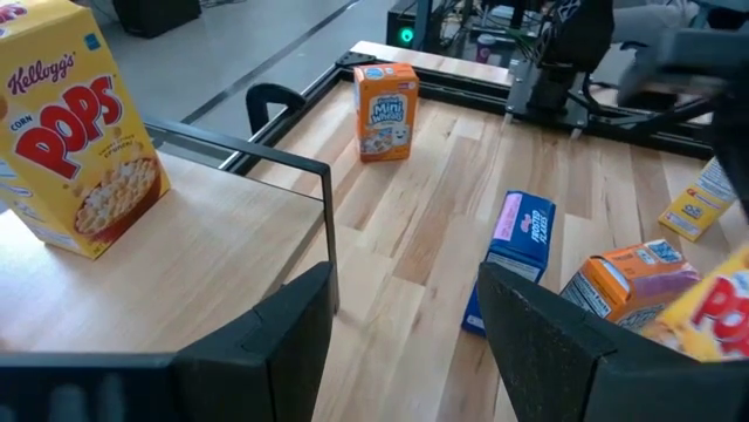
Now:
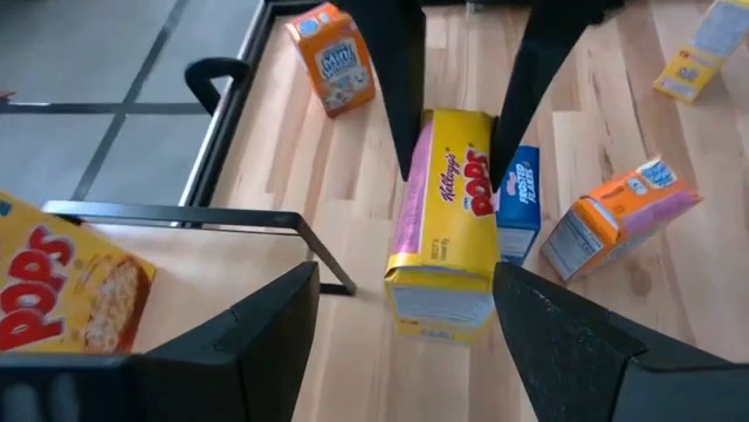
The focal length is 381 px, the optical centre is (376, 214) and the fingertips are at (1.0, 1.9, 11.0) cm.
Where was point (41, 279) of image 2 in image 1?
[83, 120]
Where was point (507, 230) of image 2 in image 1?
[515, 262]
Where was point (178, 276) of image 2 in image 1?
[187, 199]
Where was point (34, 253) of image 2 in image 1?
[91, 95]
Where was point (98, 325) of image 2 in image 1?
[101, 197]
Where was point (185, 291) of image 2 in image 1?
[188, 212]
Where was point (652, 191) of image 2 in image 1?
[660, 264]
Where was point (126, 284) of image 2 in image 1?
[141, 181]
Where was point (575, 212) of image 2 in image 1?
[583, 273]
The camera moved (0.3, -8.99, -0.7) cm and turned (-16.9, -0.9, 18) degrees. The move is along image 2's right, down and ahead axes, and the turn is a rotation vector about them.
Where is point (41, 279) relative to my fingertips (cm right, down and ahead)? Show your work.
Match in image 1: (83, 120)
Lens distortion: small
Without the rotation = (83, 120) rotated by (16.9, 0.9, -18) degrees = (34, 100)
Shift in y = 100 - 279 = -179 px
Pixels from centre = 100 - 214 = -114 px
Depth = (focal length × move down - pixels from centre × move ahead) / shift = (381 × (-8.99) - (-114) × (-0.7)) / (-179) = (-3425.19 - 79.8) / (-179) = -3504.99 / (-179) = 19.6 cm
Right of the camera ≈ -17.5 cm
Down from the camera ≈ 3.4 cm
From the fingertips = (right, down, depth) - fingertips = (-17.5, 3.4, 19.6) - (1.0, 1.9, 11.0) = (-18.5, 1.5, 8.6) cm
Would closing now pinch that exact spot? no
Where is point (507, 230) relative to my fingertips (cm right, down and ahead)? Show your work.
Match in image 1: (515, 262)
Lens distortion: small
Without the rotation = (515, 262) rotated by (16.9, 0.9, -18) degrees = (515, 102)
Shift in y = 102 - 230 = -128 px
Pixels from centre = 102 - 214 = -112 px
Depth = (focal length × move down - pixels from centre × move ahead) / shift = (381 × (-8.99) - (-112) × (-0.7)) / (-128) = (-3425.19 - 78.4) / (-128) = -3503.59 / (-128) = 27.4 cm
Right of the camera = (x - centre x) × depth / focal length = (507 - 376) × 27.4 / 381 = 9.4 cm
Down from the camera = (y - centre y) × depth / focal length = (230 - 214) × 27.4 / 381 = 1.2 cm
From the fingertips = (right, down, depth) - fingertips = (9.4, 1.2, 27.4) - (1.0, 1.9, 11.0) = (8.4, -0.7, 16.4) cm
Would closing now pinch that exact spot? no
